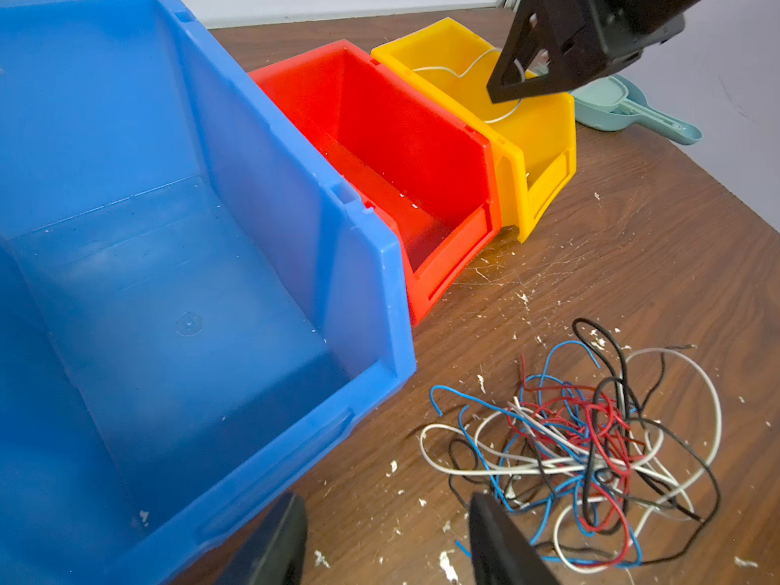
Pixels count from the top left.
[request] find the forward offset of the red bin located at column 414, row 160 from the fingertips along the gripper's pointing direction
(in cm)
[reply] 24.5 centimeters
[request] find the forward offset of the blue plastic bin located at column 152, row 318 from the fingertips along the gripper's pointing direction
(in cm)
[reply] 12.9 centimeters
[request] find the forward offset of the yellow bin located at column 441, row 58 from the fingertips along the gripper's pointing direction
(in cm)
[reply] 34.3 centimeters
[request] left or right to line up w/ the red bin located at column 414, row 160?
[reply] right
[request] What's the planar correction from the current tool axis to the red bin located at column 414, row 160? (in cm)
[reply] 2.7 centimeters to the right and 5.9 centimeters up
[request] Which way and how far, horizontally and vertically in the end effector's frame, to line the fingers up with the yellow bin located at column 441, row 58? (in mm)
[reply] 58 millimeters to the right and 139 millimeters up
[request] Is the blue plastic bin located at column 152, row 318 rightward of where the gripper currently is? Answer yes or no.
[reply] no
